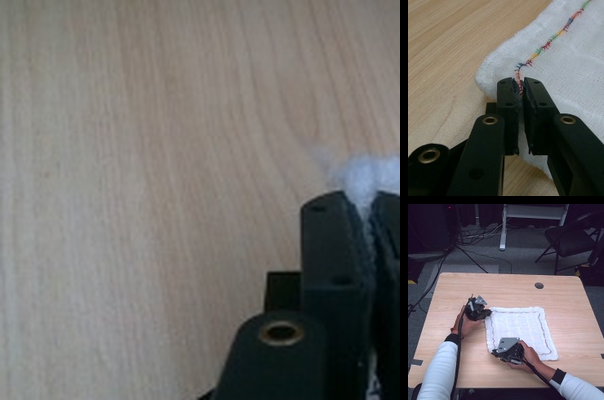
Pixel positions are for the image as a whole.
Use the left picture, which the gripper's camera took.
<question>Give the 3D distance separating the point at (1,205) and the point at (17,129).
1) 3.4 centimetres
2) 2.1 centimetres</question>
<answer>2</answer>
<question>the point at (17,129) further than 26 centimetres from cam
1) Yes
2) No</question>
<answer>2</answer>
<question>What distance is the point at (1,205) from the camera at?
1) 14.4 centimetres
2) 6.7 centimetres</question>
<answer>1</answer>
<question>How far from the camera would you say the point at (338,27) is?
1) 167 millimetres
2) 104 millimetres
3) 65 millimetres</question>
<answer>1</answer>
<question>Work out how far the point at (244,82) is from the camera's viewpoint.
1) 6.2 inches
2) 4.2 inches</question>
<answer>1</answer>
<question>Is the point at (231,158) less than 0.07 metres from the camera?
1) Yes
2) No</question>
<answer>2</answer>
